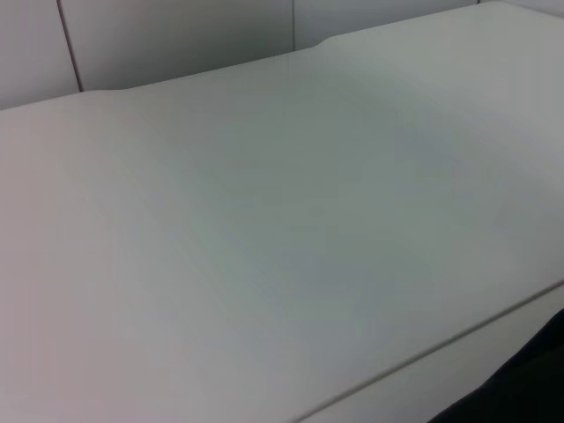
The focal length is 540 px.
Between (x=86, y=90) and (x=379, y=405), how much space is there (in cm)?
61.1

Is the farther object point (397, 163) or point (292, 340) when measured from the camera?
point (397, 163)

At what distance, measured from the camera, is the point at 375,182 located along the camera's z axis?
534 millimetres

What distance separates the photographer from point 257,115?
665 millimetres

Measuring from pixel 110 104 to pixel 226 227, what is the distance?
31.7 centimetres

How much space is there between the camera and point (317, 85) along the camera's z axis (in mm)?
728

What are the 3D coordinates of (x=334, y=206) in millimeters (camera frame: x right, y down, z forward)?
(55, -7, 504)

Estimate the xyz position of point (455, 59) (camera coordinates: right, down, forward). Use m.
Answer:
(0.258, -0.223, 0.780)

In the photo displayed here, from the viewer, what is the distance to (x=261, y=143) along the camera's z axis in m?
0.607

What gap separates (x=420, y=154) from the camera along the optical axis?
57.3cm

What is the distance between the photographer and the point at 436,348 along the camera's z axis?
14.51 inches

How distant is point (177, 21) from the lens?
0.771 metres

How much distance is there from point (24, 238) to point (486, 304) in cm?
39.0

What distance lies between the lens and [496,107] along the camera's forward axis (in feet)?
2.150

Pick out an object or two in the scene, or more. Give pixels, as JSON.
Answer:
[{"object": "shirt", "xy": [521, 388]}]

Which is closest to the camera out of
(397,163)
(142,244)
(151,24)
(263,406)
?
(263,406)

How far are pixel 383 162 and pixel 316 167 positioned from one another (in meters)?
0.071

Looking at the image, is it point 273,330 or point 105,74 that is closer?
point 273,330
